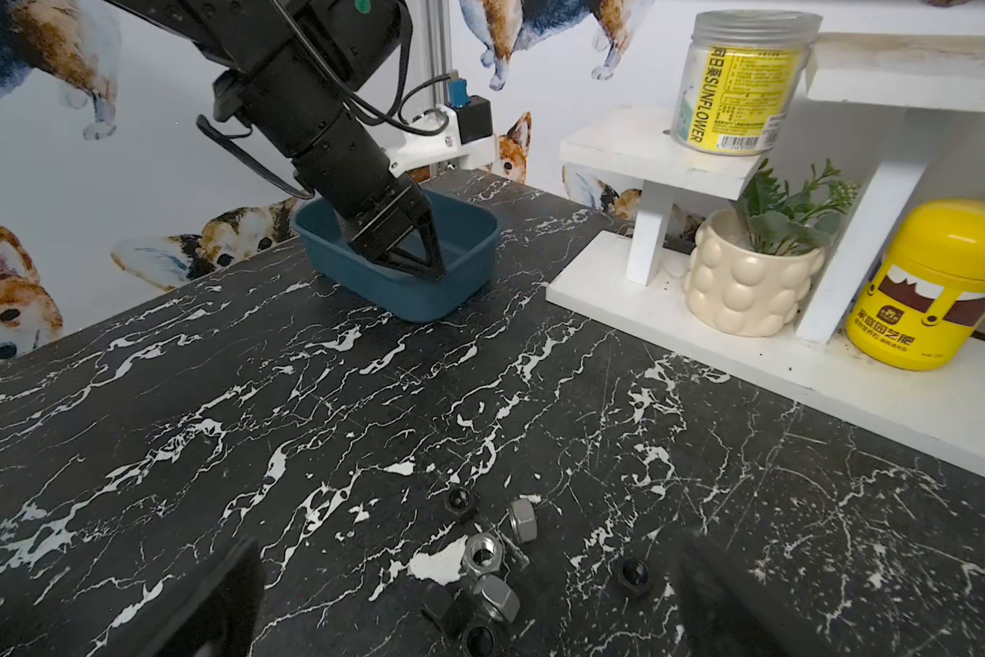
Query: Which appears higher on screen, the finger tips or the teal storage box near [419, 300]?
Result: the teal storage box near [419, 300]
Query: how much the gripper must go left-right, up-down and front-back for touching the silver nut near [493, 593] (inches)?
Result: right by 0.5 inches / down by 6.2 inches / forward by 3.6 inches
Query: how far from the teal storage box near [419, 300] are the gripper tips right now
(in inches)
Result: roughly 14.3 inches
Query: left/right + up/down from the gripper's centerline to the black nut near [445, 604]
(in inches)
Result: left by 0.6 inches / down by 6.3 inches
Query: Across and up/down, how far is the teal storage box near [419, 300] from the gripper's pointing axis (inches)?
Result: left by 2.1 inches / down by 4.2 inches
